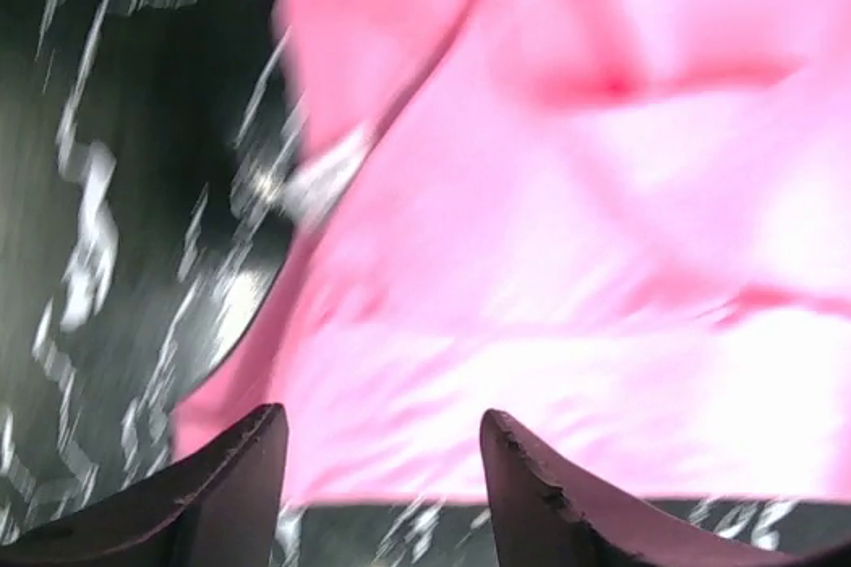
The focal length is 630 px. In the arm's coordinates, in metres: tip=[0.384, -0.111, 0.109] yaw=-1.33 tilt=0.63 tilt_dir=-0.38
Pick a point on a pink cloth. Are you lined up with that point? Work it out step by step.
Pink cloth: at (624, 232)
Spot straight below the gripper: (288, 312)
Error right in the image ~ 0.150 m
Error up in the image ~ 0.020 m
Image right, in the arm's axes = (cos(yaw), sin(yaw)) = (cos(-1.33), sin(-1.33)) = (0.238, -0.971)
Image up, in the arm's axes = (-sin(yaw), cos(yaw)) = (0.971, 0.238)
Move = error right * image right + error up * image up = 0.150 * (0.238, -0.971) + 0.020 * (0.971, 0.238) = (0.055, -0.141) m
New position = tip + move = (0.384, -0.111) + (0.055, -0.141) = (0.439, -0.252) m
Length of the move = sqrt(0.055**2 + (-0.141)**2) = 0.151 m
Lined up (within 0.02 m)? 0.151 >= 0.02, so no
